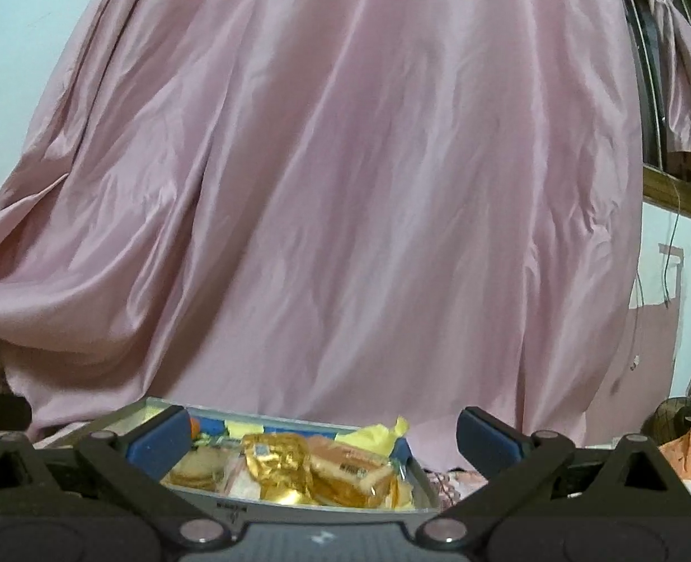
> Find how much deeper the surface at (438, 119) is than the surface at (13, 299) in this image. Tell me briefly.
The surface at (438, 119) is farther by 8.9 inches.
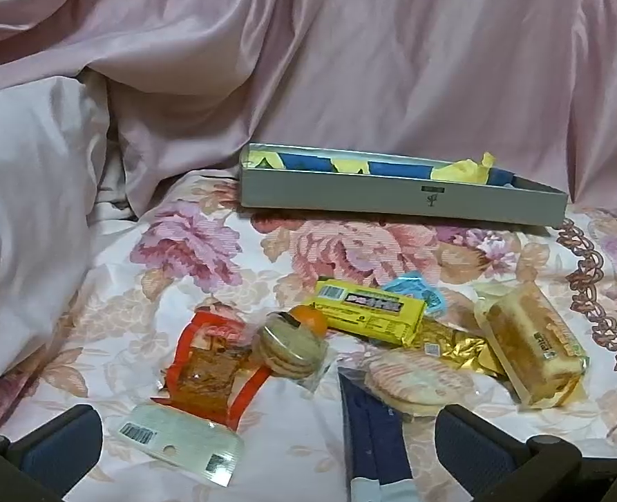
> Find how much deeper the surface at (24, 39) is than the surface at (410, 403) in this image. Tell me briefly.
The surface at (24, 39) is farther by 7.7 inches.
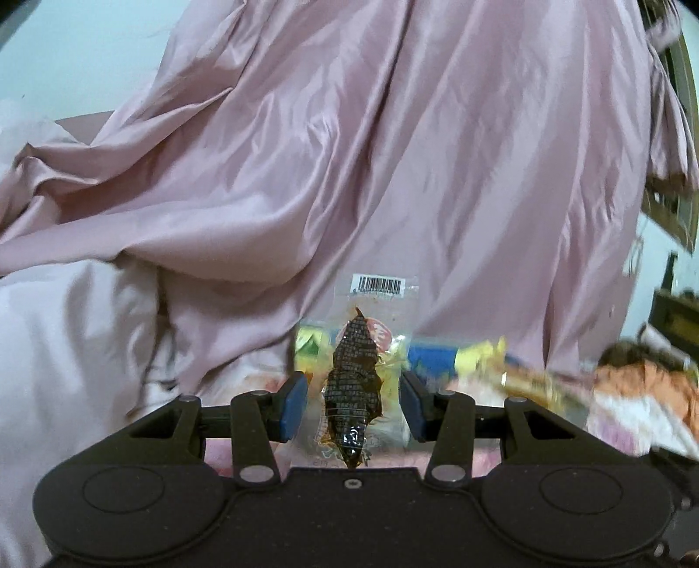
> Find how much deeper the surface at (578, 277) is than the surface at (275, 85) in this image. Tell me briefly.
The surface at (578, 277) is farther by 10.3 inches.
